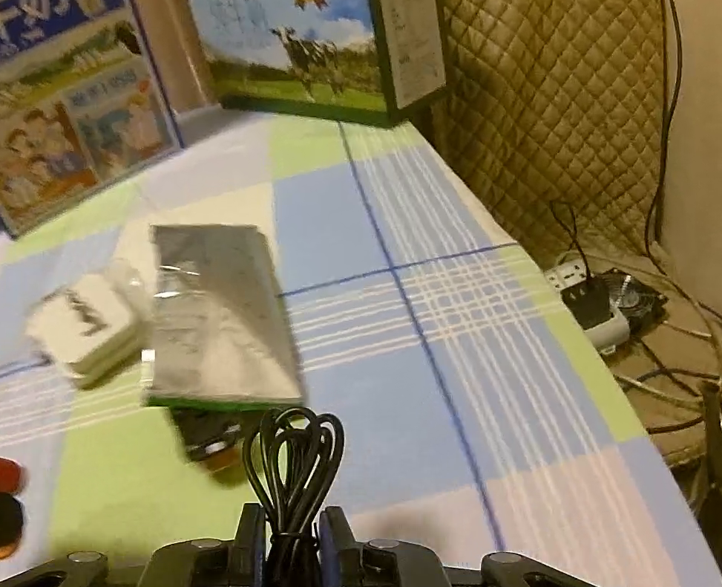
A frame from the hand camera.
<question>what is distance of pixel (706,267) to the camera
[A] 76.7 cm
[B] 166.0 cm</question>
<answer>A</answer>
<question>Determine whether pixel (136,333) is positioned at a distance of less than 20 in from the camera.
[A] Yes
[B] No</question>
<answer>A</answer>
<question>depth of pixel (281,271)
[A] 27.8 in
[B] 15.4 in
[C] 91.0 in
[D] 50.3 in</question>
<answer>B</answer>
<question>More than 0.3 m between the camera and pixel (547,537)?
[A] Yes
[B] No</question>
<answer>B</answer>
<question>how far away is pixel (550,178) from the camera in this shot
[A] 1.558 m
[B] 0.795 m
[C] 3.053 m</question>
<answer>B</answer>
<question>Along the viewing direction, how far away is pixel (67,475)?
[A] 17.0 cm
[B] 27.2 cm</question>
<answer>B</answer>
